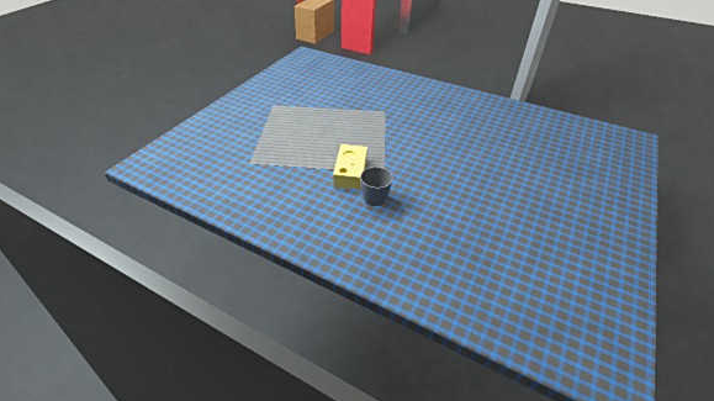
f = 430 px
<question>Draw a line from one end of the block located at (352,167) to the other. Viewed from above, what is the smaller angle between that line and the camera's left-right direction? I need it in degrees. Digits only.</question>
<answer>83</answer>
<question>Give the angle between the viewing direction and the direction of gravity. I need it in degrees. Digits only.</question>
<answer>47</answer>
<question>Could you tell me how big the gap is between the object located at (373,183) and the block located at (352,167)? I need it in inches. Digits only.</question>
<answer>0.3</answer>
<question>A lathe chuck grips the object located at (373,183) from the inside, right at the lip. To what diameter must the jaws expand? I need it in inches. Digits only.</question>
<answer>2.5</answer>
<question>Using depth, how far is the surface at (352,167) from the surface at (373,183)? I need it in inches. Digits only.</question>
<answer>2.3</answer>
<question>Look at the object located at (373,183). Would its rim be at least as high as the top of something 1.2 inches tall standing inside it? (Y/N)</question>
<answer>Y.</answer>
